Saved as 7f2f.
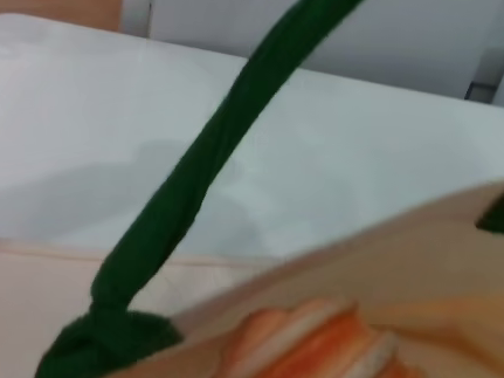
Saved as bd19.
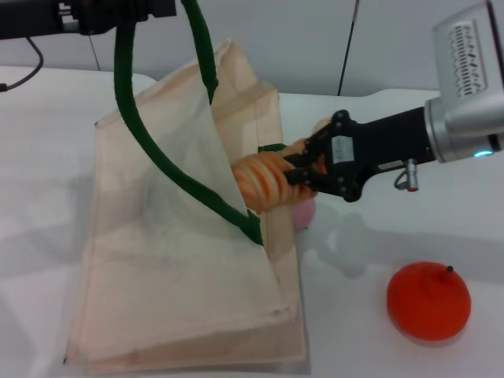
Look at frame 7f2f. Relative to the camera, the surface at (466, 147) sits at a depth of 68.5cm.
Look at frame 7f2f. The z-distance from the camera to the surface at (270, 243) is 49.2cm.
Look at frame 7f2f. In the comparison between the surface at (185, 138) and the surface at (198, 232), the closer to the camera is the surface at (198, 232).
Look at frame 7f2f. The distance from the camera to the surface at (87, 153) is 54.5cm.
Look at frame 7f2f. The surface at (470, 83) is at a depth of 88.1cm.
